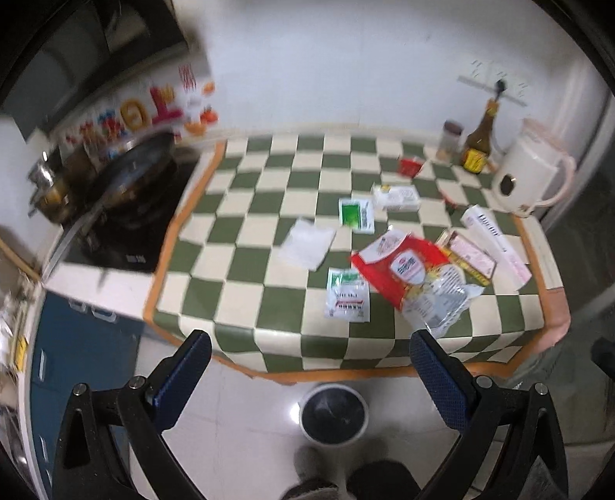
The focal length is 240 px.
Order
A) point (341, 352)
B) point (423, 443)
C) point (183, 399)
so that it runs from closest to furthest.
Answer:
point (183, 399), point (341, 352), point (423, 443)

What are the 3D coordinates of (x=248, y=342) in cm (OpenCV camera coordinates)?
(-9.7, 15.1, 35.9)

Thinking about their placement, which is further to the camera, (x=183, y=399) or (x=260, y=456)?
(x=260, y=456)

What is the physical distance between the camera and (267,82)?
0.499 m

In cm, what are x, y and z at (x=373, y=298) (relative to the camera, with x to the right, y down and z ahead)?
(10.8, 7.8, 37.2)

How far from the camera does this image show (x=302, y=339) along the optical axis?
34.5 cm

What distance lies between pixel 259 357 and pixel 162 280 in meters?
0.247

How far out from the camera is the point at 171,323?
1.201 ft

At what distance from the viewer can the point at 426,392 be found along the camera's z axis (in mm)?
881

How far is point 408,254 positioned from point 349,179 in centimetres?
22.9

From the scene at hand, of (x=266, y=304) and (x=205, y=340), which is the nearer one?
(x=205, y=340)

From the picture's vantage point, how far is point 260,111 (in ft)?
1.899

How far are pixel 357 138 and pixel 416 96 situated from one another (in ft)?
0.719

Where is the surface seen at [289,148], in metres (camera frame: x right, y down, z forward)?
(-0.049, -0.280, 0.610)

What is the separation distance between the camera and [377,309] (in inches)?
14.26

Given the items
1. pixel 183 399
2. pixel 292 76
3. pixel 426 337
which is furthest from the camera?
pixel 292 76

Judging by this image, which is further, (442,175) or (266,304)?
(442,175)

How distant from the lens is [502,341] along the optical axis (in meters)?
0.324

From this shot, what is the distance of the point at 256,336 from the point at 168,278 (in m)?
0.221

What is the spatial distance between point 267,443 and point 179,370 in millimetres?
1119

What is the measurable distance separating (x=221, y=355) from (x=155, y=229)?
334 millimetres

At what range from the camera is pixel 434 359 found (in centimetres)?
7.9

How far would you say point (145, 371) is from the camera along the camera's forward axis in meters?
0.990
